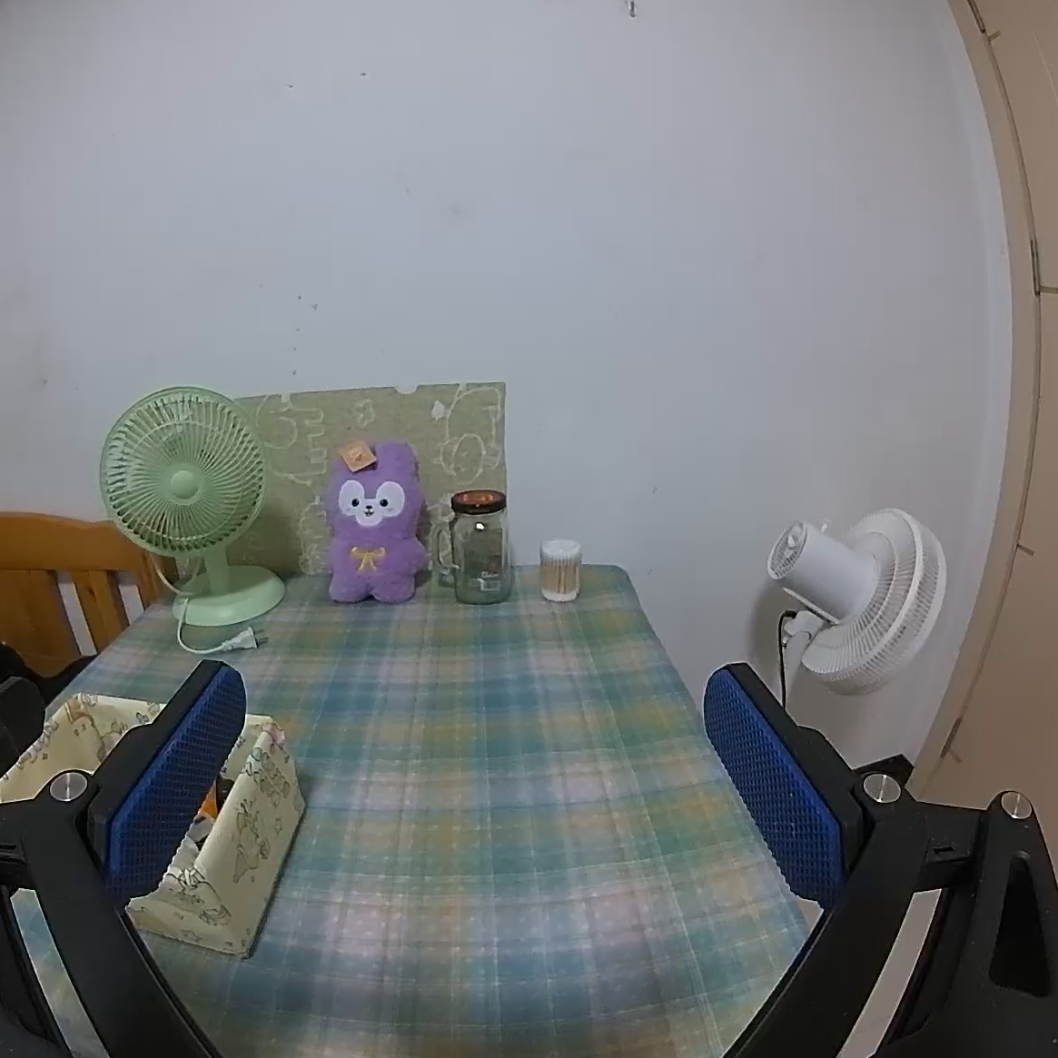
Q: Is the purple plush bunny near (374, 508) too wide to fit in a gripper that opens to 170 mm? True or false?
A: false
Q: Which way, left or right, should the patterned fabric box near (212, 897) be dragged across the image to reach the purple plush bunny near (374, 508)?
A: right
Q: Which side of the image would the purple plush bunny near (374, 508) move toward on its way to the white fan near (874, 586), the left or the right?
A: right
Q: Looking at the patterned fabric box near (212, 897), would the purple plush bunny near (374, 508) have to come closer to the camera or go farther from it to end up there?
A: closer
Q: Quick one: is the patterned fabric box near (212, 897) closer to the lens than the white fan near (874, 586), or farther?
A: closer
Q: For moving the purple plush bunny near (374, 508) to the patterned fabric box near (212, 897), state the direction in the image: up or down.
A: down
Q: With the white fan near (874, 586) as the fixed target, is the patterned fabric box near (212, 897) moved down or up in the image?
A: up
